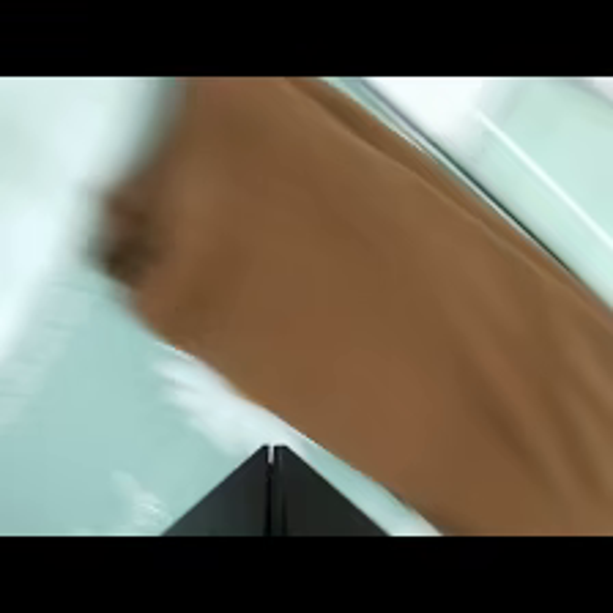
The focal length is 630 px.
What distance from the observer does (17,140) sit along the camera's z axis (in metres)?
0.432

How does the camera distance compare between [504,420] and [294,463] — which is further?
[504,420]

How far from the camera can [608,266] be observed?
1.269 ft

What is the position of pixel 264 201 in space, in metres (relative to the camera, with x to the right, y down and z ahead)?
(-0.001, -0.092, 0.413)

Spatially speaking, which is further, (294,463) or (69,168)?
(69,168)

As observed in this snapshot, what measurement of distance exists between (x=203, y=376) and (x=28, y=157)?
195mm

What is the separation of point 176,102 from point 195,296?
0.128 m

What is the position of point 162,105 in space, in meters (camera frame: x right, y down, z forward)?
(-0.067, -0.152, 0.406)

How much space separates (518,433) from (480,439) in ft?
0.081

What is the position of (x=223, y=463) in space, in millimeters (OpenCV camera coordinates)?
(-33, 93, 473)

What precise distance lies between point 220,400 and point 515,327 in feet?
0.688

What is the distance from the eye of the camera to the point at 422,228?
0.402 meters

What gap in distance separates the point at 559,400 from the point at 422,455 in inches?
3.78

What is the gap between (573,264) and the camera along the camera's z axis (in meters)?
0.390

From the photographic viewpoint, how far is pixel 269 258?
16.65 inches

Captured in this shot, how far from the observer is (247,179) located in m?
0.411

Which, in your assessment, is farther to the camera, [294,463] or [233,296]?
[233,296]

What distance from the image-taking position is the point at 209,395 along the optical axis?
1.518 ft

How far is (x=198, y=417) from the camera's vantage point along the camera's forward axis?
46.9 cm

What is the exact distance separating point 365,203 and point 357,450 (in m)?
0.171

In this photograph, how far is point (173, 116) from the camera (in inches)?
16.01
